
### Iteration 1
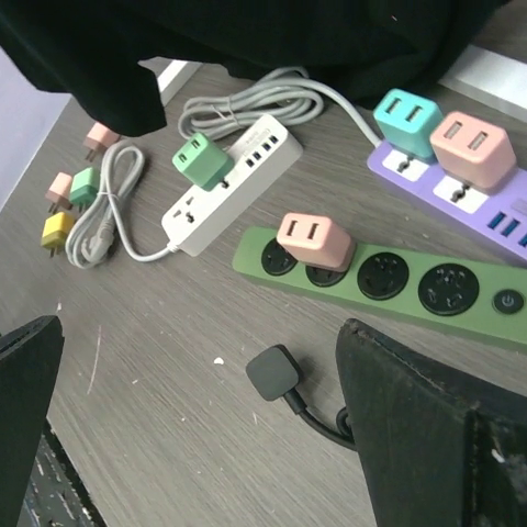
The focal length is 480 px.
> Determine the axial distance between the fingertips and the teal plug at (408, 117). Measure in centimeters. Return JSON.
{"value_cm": 20.0}
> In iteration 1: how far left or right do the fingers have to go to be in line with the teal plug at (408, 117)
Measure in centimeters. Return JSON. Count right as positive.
{"right_cm": 14.0}

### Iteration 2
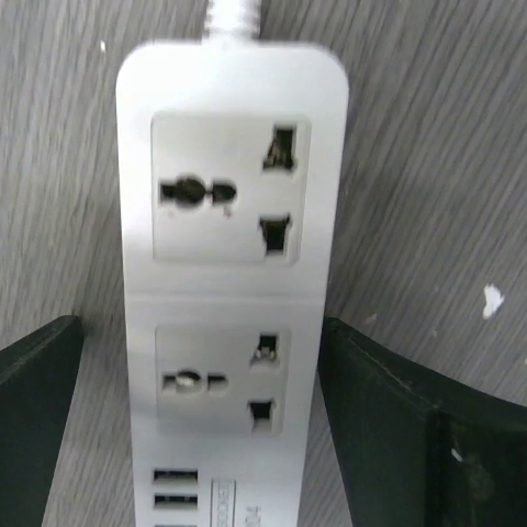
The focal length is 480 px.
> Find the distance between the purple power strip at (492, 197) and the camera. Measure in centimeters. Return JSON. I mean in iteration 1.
{"value_cm": 30.9}
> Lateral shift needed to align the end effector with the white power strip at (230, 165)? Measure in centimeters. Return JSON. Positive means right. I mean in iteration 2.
{"right_cm": 0.8}
